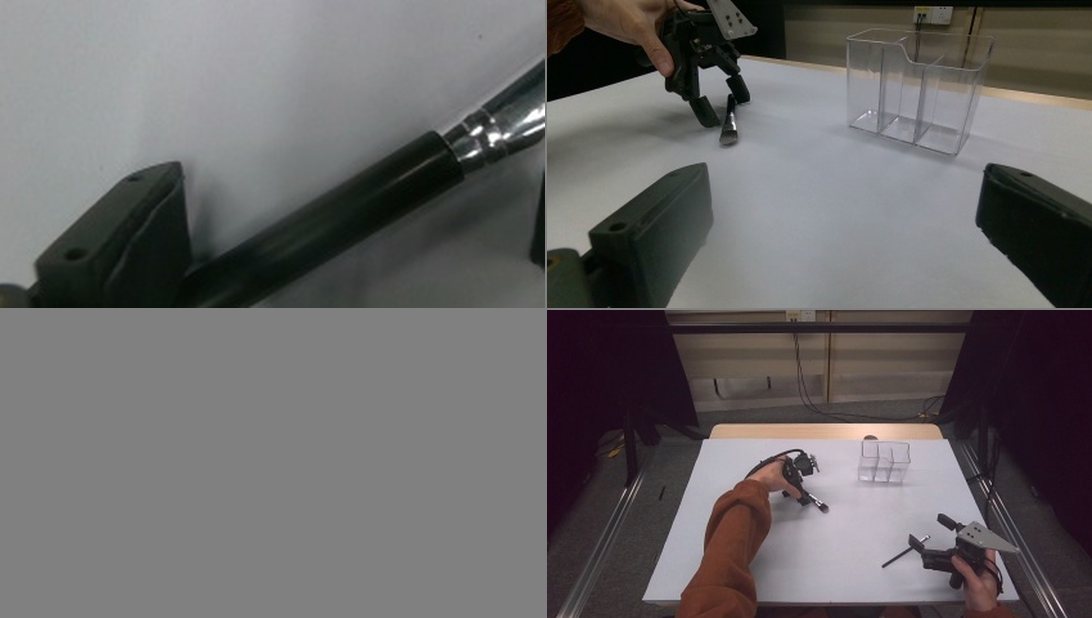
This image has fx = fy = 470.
The segment joining the spot at (142,147) and the makeup brush at (421,171) has a length of 59 millimeters.
From the lens, the makeup brush at (421,171) is about 95 millimeters away.
The spot at (306,66) has a depth from the camera of 101 millimeters.
